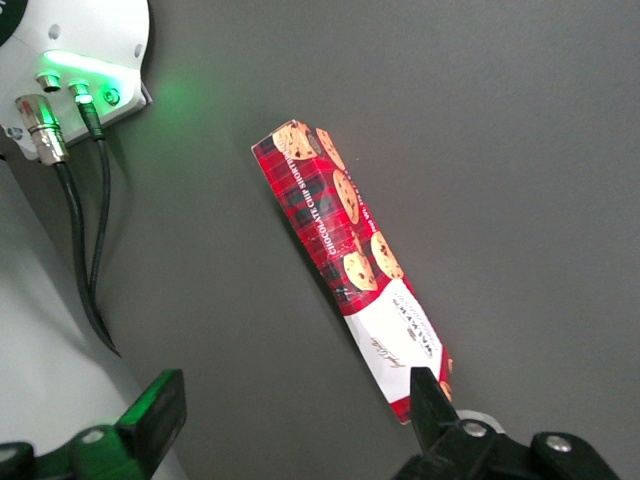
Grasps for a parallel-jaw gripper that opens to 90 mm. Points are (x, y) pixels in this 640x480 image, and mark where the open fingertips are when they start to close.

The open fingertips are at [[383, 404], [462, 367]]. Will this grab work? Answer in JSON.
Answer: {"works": false, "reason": "off_balance"}

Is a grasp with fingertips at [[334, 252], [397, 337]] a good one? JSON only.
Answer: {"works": false, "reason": "too_narrow"}

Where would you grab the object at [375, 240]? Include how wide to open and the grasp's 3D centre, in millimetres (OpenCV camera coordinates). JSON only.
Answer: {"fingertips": [[309, 293], [389, 232]], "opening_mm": 80, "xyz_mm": [19, 15, 299]}

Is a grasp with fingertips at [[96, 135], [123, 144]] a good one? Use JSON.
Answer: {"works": true}

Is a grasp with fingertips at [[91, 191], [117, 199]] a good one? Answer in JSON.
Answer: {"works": false, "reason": "blocked"}

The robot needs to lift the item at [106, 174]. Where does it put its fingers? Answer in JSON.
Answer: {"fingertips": [[98, 160], [120, 161]]}

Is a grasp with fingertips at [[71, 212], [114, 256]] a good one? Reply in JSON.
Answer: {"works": true}

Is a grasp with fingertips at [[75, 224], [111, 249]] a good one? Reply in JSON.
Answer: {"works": true}

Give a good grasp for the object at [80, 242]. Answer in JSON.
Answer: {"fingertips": [[67, 224], [106, 219]]}

